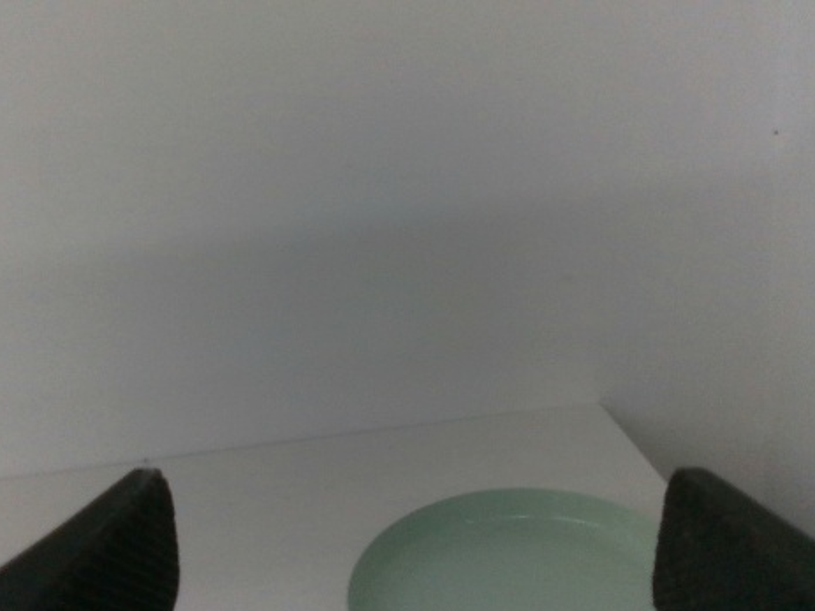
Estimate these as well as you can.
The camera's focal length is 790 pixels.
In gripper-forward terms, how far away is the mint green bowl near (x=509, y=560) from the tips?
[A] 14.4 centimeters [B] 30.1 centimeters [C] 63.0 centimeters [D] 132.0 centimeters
[B] 30.1 centimeters
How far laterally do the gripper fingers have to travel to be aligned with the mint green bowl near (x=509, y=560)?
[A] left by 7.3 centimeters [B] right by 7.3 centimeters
[B] right by 7.3 centimeters
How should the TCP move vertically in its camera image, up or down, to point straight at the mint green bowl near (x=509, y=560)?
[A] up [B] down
[B] down
